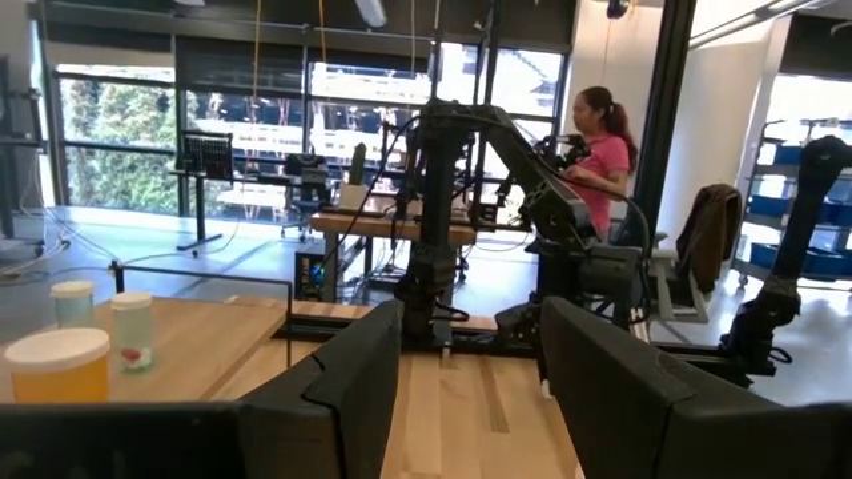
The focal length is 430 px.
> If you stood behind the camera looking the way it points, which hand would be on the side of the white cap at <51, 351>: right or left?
left
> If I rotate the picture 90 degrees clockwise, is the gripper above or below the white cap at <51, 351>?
below
